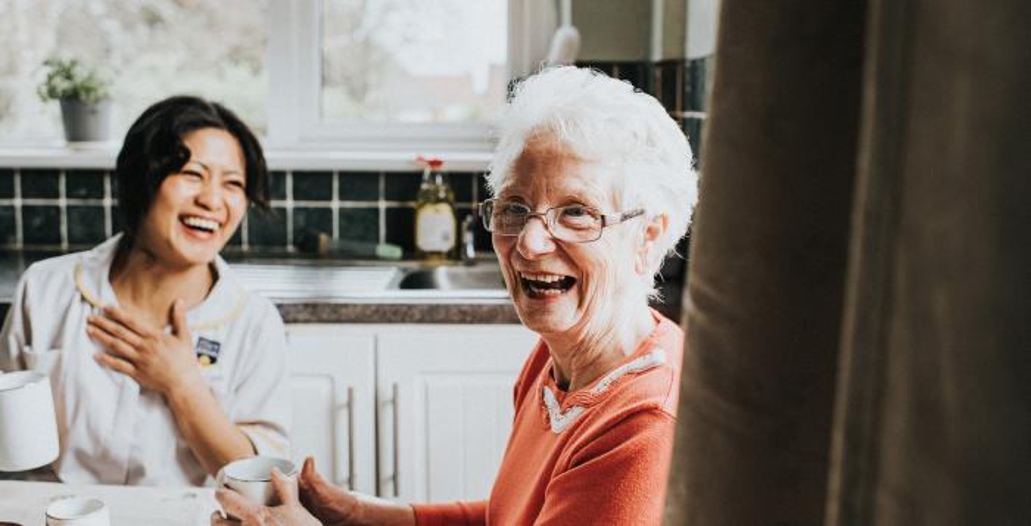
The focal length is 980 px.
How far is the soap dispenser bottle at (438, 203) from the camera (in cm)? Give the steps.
Endpoints: (435, 158), (435, 261)
Physical span ≈ 30.2 cm
Span in pixels = 261 − 158 = 103 px
Distance = focal length × physical span / span in pixels = 980 × 30.2 / 103 = 287.3 cm
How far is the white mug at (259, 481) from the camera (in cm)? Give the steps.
Endpoints: (216, 476), (295, 476)
Physical span ≈ 9.2 cm
Span in pixels = 295 − 216 = 79 px
Distance = focal length × physical span / span in pixels = 980 × 9.2 / 79 = 114.1 cm
